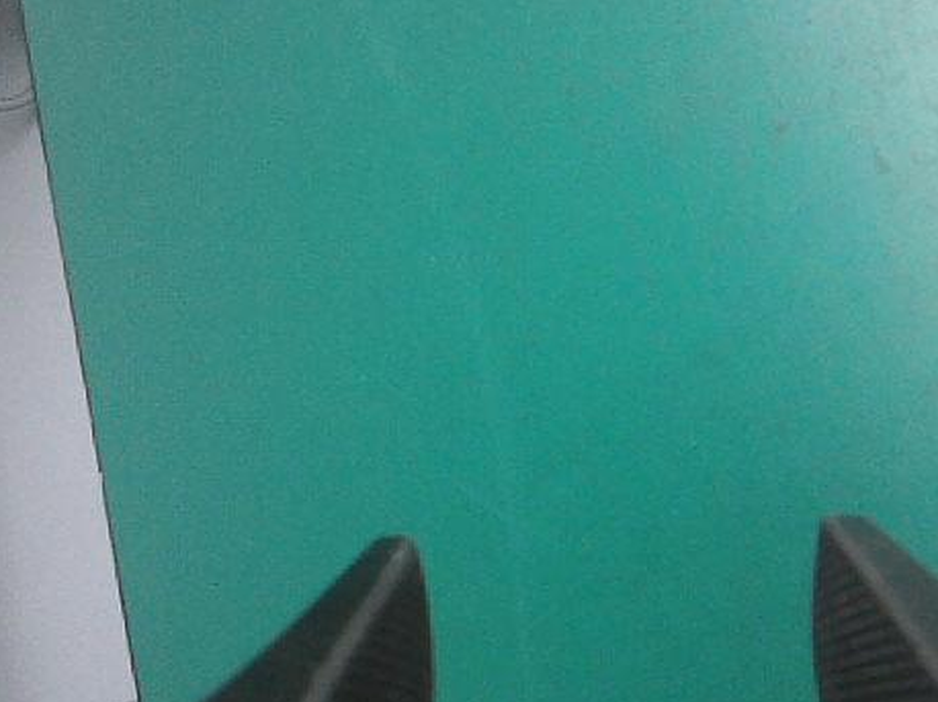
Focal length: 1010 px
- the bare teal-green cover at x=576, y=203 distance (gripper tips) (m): 0.222
